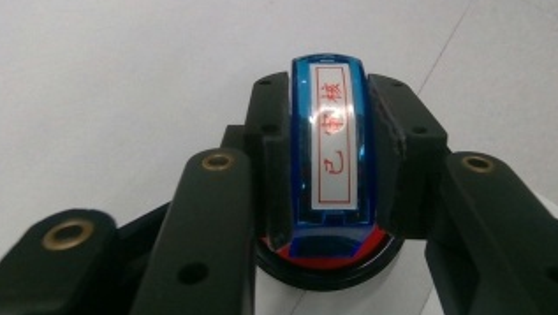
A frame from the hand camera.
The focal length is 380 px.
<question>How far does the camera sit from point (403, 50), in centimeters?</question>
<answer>about 18.2 cm</answer>
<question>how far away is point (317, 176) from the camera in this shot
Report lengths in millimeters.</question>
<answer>about 83 mm</answer>
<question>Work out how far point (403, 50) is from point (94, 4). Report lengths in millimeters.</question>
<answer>about 155 mm</answer>
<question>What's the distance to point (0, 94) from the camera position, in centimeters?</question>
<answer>about 17.0 cm</answer>
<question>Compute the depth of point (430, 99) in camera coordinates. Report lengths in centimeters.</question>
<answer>about 17.1 cm</answer>
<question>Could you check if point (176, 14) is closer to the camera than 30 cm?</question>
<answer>yep</answer>
